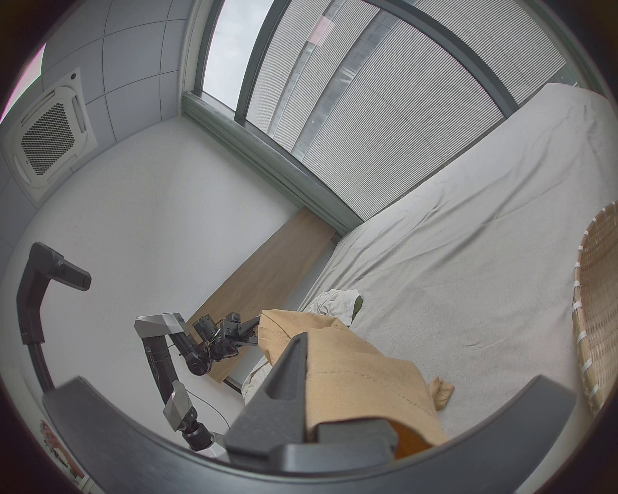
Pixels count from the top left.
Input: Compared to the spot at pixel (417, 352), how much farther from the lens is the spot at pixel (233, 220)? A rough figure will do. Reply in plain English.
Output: Around 1.0 meters deeper.
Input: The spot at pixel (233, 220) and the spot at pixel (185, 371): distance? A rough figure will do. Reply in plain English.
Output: I'd say 1.1 meters.
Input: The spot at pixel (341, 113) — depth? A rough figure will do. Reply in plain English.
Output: Its depth is about 1.0 meters.
